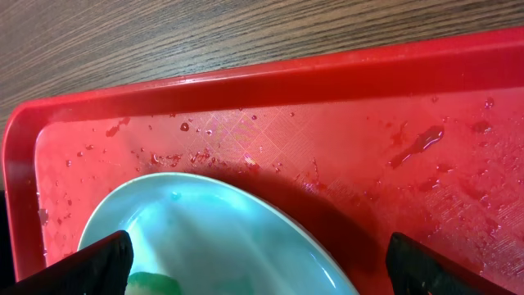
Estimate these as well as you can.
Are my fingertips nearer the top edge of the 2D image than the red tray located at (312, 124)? No.
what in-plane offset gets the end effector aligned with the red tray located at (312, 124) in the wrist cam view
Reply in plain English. Adjust 2.2 centimetres to the right and 3.3 centimetres up.
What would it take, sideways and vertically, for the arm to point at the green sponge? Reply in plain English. The offset is 5.9 centimetres to the left and 6.0 centimetres down.
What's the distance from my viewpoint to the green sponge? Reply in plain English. 14.8 centimetres.
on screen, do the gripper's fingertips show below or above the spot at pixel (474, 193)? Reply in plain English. The gripper's fingertips appear below the spot at pixel (474, 193) in the picture.
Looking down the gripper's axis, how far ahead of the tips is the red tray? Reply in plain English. That'd be 3.5 centimetres.
